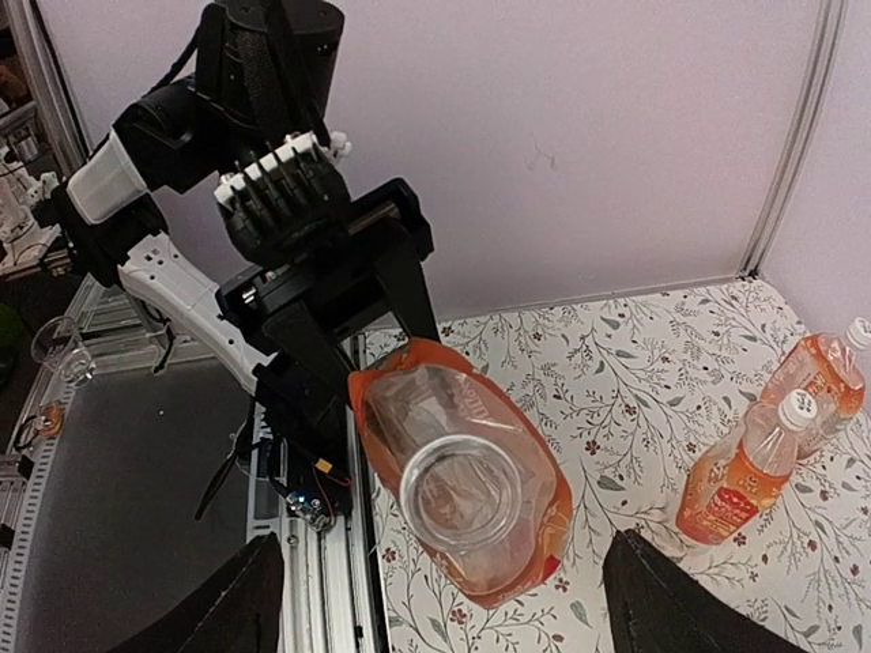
From the camera's perspective, should a hand pushing the cap at column 796, row 411 sideways toward the gripper start on its right or left side?

Right

Moving sideways, through which edge could the cap at column 796, row 411 leave the frame after the shorter trip: left or right?

Right

